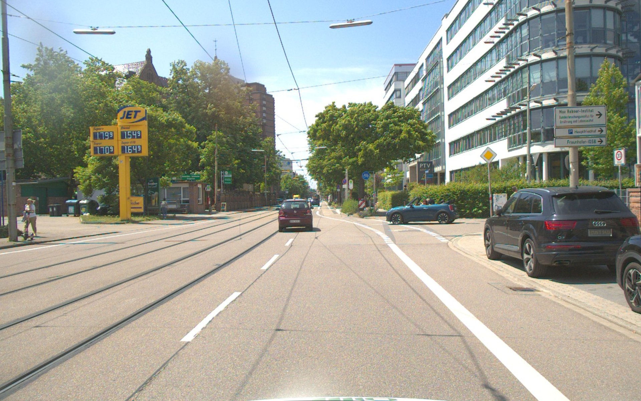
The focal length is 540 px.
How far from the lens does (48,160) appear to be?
5770 cm

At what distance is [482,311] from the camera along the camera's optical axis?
761 cm

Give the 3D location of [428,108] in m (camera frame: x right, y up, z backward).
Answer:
(13.61, 11.25, -71.73)

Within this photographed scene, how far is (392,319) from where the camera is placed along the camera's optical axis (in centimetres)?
720

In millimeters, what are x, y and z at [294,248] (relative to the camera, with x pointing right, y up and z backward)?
(-1028, -1571, -17541)

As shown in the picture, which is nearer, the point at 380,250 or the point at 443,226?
the point at 380,250

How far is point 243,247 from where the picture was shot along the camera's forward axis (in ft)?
58.5

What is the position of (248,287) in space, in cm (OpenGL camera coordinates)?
(-138, -155, -967)

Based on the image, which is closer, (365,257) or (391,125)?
(365,257)

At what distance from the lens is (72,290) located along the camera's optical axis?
978 cm

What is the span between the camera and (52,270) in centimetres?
1311

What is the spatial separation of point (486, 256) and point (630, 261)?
6886 millimetres

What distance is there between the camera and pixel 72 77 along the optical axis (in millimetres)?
58712

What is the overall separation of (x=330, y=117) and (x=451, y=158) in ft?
71.0

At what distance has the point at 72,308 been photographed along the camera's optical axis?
812cm

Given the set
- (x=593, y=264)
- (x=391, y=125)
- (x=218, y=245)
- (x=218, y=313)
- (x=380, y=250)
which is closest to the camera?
(x=218, y=313)

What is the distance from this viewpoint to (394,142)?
135 feet

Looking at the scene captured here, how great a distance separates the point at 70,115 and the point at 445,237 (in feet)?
164

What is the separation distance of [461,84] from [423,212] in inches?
1266

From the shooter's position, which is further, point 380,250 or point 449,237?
point 449,237

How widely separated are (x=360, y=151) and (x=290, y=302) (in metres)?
34.3

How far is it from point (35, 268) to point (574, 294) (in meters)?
12.4

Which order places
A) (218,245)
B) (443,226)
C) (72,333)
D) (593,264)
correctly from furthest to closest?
(443,226)
(218,245)
(593,264)
(72,333)
